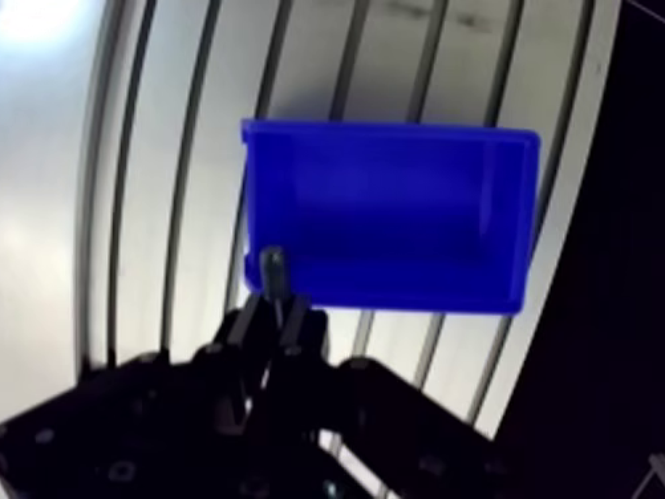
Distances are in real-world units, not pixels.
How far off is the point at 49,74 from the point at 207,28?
128 mm

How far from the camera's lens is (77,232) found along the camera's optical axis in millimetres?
356

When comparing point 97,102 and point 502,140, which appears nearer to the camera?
point 502,140

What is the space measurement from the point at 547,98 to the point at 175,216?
0.276 m

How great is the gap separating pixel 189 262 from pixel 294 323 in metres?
0.230

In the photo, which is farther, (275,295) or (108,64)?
(108,64)

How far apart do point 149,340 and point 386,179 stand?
0.224 meters

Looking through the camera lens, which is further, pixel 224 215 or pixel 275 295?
pixel 224 215

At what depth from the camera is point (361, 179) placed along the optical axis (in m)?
0.338

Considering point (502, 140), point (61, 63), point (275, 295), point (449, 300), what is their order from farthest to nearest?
point (61, 63) → point (449, 300) → point (502, 140) → point (275, 295)

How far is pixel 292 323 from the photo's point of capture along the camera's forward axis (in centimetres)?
15.6

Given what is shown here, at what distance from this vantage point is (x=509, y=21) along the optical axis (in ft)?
1.005

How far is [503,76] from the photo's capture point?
0.317 metres

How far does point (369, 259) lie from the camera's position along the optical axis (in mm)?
347

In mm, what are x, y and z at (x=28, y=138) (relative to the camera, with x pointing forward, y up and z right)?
(340, 87, -239)

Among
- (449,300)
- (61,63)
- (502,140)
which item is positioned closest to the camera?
(502,140)

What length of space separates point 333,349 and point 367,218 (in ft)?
0.334

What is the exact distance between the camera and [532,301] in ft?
1.150

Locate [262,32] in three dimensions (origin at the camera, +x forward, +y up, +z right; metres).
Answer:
(0.319, 0.146, -0.049)

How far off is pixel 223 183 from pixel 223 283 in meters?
0.073

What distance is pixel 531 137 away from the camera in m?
0.249

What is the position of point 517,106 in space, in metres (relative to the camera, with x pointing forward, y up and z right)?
(0.316, 0.097, 0.122)

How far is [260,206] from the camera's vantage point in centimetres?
31.8
